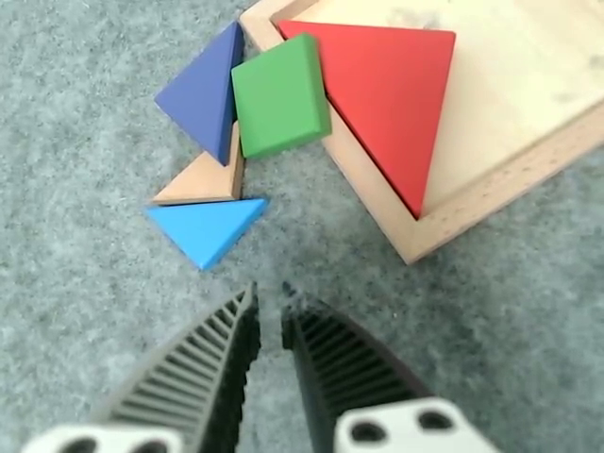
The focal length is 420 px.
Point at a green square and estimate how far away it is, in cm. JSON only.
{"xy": [281, 106], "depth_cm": 15.6}
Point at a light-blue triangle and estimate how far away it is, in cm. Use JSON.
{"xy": [204, 230], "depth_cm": 15.9}
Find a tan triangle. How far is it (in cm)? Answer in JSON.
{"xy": [206, 181], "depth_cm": 16.4}
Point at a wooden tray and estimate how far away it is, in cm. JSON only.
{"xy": [523, 109], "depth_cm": 14.8}
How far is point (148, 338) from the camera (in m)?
0.17
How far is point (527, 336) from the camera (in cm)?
13.4
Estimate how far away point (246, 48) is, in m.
0.18
